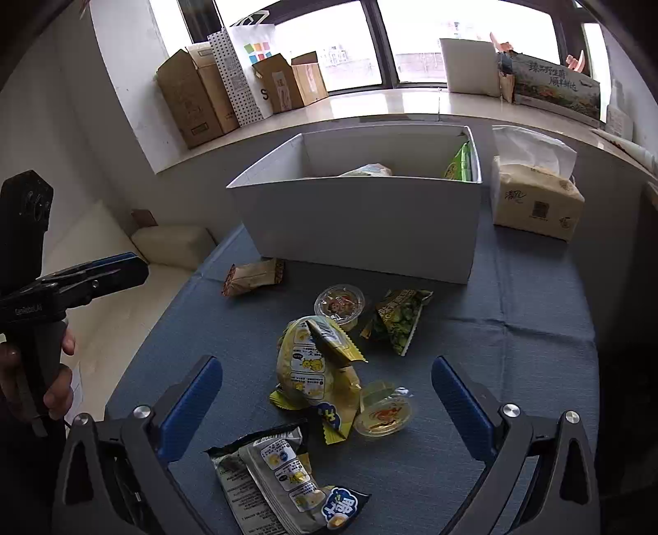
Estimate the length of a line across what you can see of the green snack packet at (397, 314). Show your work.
True size ≈ 4.1 cm
Edge pixels: (376, 304), (417, 324)
Apparent size = √((417 − 376)² + (324 − 304)²) = 46 px
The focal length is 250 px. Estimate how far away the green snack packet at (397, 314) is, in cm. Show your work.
Distance = focal length × true size / apparent size = 250 × 4.1 / 46 = 22.3 cm
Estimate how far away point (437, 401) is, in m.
0.177
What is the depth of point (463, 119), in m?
0.297
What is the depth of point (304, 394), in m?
0.157
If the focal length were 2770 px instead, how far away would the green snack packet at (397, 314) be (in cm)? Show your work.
Distance = focal length × true size / apparent size = 2770 × 4.1 / 46 = 246.9 cm
